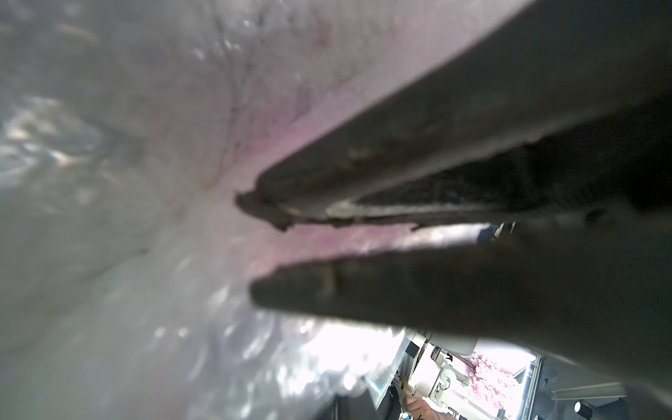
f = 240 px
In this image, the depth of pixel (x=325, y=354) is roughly 8.7 centimeters.
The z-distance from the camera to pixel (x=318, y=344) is 9.2 centimeters.
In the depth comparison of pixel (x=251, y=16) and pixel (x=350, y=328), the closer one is pixel (x=251, y=16).
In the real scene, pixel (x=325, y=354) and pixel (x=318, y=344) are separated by 0.6 centimeters, point to point.
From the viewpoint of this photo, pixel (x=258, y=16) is 6.3 centimeters away.
